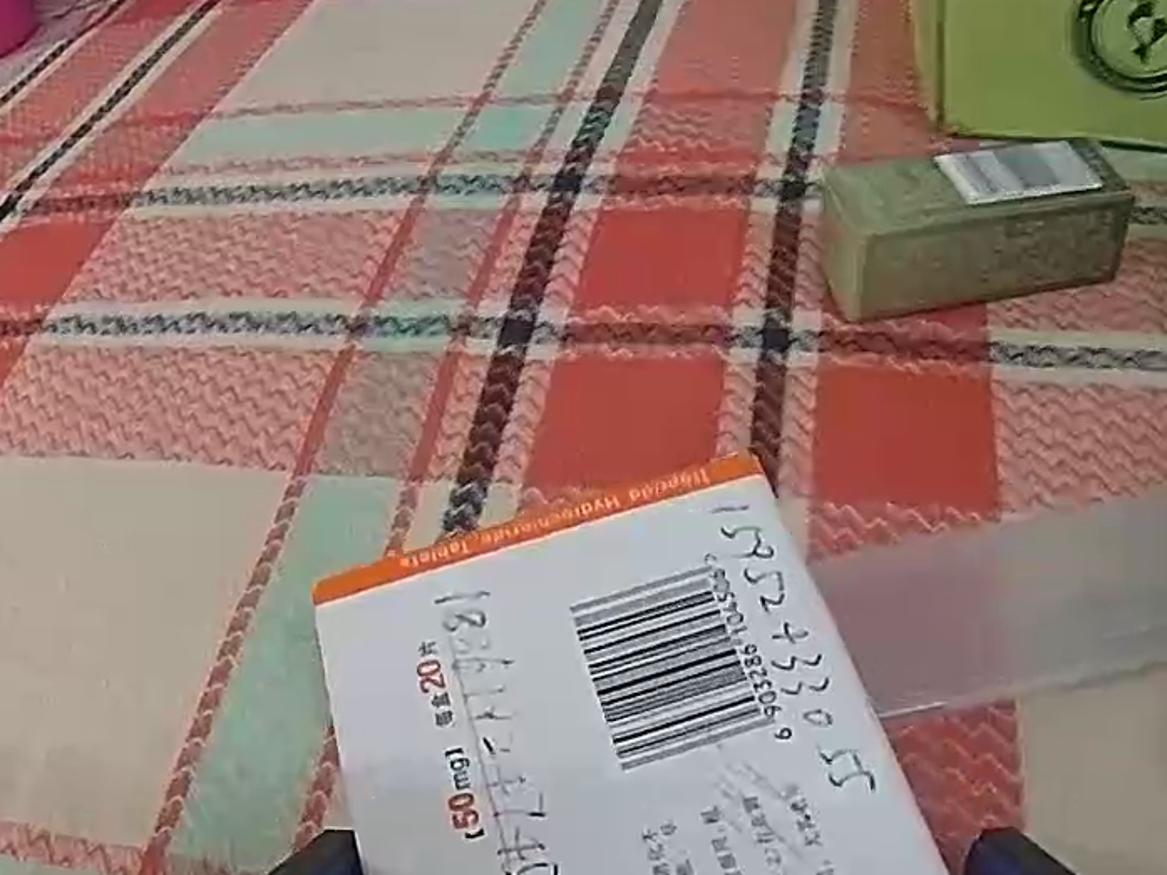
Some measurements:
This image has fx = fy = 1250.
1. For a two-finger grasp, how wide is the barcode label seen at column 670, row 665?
approximately 19 mm
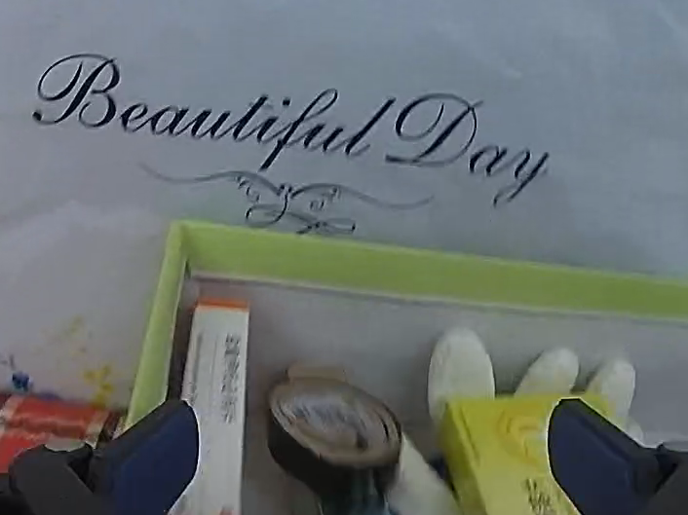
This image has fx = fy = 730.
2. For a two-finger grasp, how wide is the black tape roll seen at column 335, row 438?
approximately 47 mm
